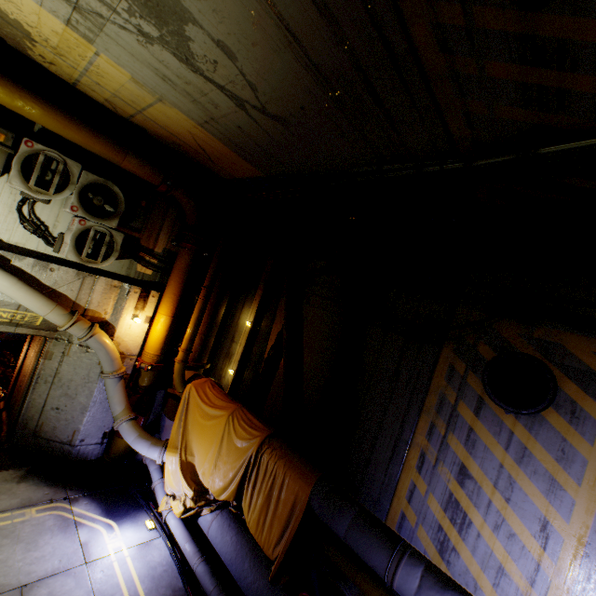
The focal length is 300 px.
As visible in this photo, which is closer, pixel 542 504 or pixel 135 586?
pixel 542 504

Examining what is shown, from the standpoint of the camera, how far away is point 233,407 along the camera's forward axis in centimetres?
596

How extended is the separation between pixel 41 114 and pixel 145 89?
72.9 inches

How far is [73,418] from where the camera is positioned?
6422 mm

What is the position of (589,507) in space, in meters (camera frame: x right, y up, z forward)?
(3.38, -2.43, 3.45)

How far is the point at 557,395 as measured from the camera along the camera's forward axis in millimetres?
3850

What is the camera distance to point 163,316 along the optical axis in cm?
700

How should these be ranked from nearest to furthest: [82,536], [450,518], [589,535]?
[589,535] < [450,518] < [82,536]

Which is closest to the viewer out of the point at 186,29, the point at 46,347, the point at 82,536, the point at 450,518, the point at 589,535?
the point at 186,29

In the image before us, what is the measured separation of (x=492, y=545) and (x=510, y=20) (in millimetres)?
5590

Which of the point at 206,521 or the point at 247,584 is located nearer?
the point at 247,584

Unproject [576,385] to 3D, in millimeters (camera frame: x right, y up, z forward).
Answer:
(3517, -1098, 3758)

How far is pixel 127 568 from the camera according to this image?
4.70 meters

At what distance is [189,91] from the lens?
13.9 ft

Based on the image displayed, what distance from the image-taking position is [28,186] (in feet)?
16.1

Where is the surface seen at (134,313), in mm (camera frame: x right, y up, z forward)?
(-3674, -345, 6699)

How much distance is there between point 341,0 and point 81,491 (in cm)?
839

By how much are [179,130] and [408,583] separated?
7.54m

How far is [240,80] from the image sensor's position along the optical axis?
3635mm

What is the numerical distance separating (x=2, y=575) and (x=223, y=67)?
23.8ft

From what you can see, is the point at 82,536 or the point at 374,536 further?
the point at 82,536

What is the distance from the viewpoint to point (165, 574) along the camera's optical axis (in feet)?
15.8

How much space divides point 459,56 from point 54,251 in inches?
275
